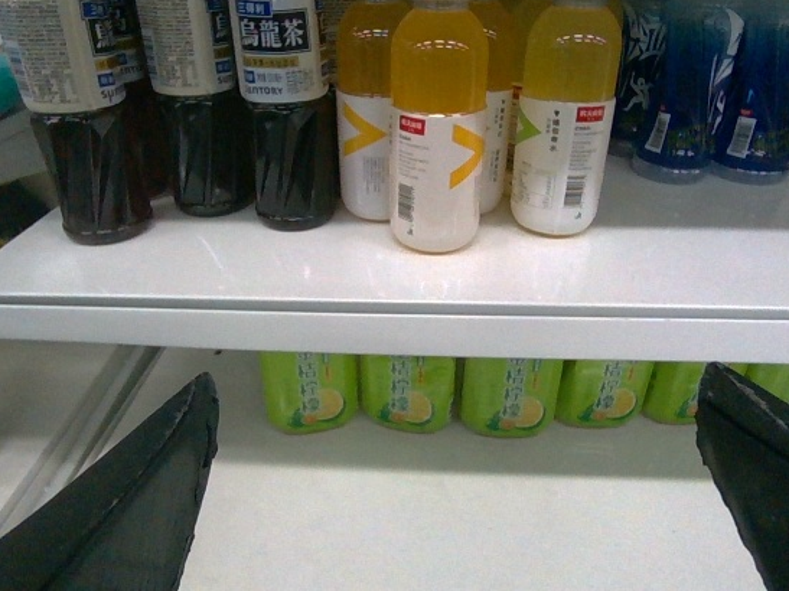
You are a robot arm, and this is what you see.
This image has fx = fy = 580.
**Question:** What's the spacing between the jaw tips and the shelf board @ (713, 270)?
**Answer:** 36.5 centimeters

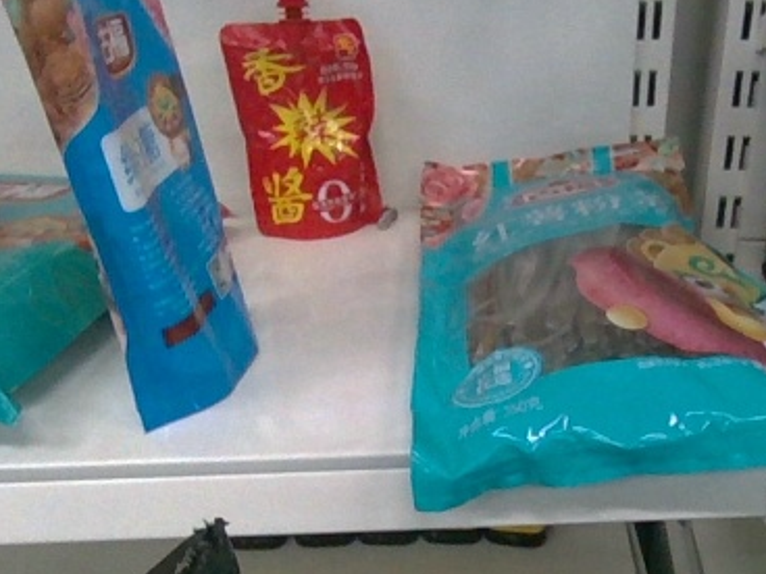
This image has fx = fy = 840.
**Question:** What's the spacing between the jaw tips and the teal snack bag @ (596, 348)?
**Answer:** 28.5 centimeters

